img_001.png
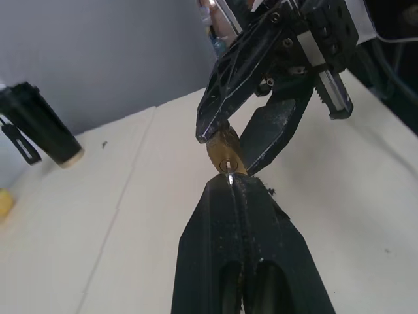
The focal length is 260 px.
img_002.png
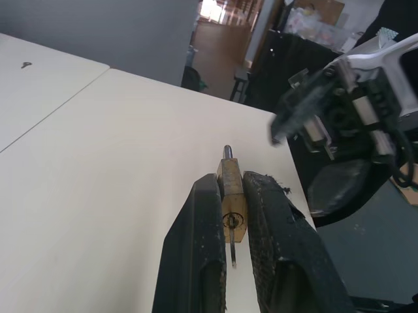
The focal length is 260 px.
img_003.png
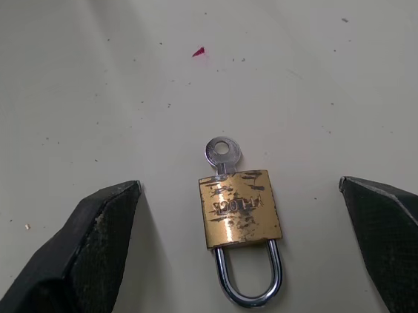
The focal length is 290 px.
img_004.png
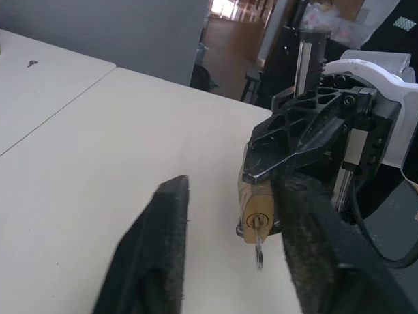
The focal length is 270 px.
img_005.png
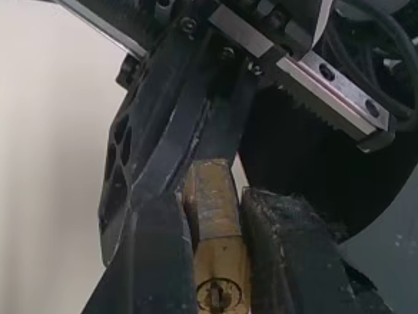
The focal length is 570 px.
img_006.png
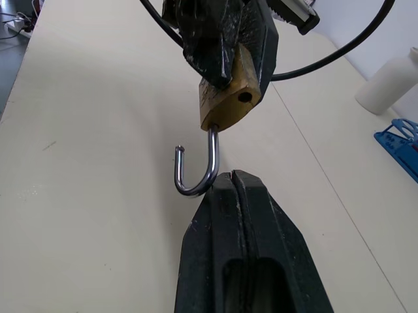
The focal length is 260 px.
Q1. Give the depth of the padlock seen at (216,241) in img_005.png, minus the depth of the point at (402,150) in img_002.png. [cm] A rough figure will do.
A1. -8 cm

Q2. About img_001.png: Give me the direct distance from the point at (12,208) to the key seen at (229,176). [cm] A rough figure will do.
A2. 63 cm

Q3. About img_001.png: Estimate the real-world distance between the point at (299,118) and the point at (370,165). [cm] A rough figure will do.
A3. 18 cm

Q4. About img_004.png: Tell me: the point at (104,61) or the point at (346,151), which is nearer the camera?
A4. the point at (346,151)

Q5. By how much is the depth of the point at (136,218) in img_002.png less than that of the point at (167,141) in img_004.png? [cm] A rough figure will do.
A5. 13 cm

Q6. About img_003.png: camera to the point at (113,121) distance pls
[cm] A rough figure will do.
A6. 12 cm

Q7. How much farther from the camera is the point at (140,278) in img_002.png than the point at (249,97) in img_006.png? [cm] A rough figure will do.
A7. 13 cm

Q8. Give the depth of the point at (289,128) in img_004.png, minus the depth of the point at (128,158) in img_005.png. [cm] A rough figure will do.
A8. -5 cm

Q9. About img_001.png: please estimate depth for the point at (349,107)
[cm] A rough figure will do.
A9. 15 cm

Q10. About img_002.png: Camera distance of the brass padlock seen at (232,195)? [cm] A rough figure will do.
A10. 9 cm

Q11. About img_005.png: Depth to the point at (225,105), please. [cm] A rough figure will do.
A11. 15 cm

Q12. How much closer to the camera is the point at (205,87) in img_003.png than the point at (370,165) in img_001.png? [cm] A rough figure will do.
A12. 13 cm

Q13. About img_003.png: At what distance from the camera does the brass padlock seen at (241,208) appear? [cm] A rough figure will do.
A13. 9 cm

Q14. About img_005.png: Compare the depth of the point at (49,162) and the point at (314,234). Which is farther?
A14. the point at (49,162)

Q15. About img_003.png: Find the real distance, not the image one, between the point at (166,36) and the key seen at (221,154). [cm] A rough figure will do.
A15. 7 cm

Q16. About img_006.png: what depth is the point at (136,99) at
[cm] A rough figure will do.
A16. 32 cm

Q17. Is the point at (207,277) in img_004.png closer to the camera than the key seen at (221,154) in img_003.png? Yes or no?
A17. no

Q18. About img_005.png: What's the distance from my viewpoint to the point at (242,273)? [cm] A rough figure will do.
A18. 9 cm

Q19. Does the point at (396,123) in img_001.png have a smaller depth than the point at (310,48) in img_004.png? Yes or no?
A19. no

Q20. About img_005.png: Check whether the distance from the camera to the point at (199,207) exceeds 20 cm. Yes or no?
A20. no

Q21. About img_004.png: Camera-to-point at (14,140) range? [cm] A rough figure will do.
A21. 32 cm

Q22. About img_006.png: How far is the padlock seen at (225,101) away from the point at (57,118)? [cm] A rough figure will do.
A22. 23 cm

